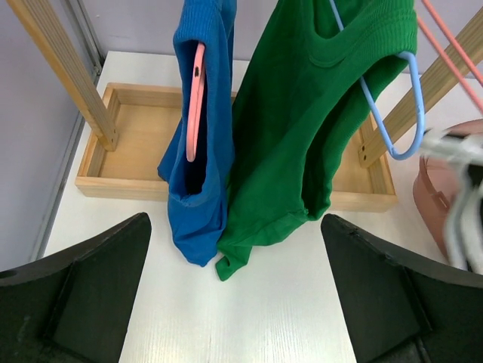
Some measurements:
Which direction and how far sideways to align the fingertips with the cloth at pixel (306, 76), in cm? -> Right 6.6 cm
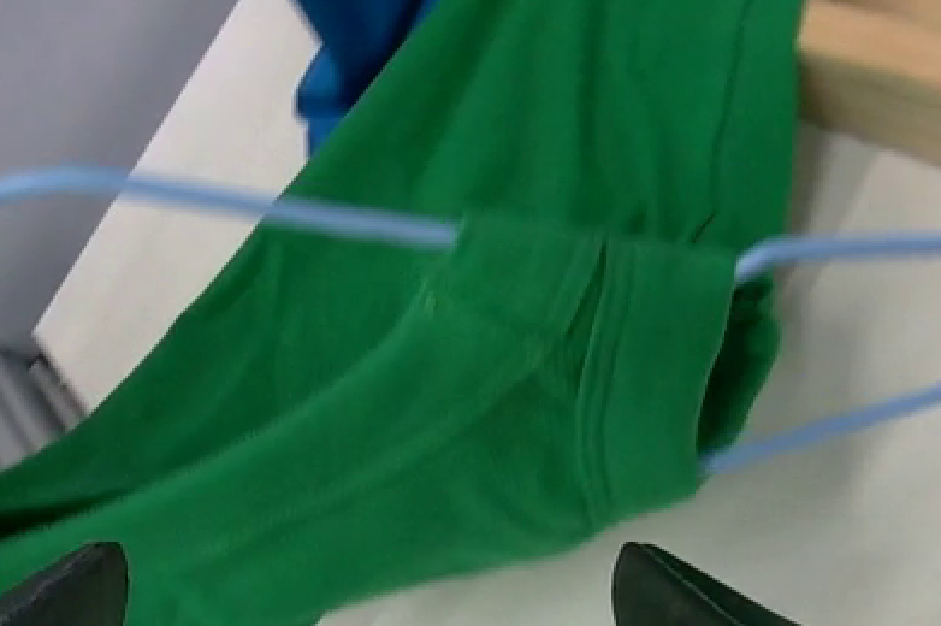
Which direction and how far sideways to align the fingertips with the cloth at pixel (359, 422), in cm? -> Left 0.2 cm
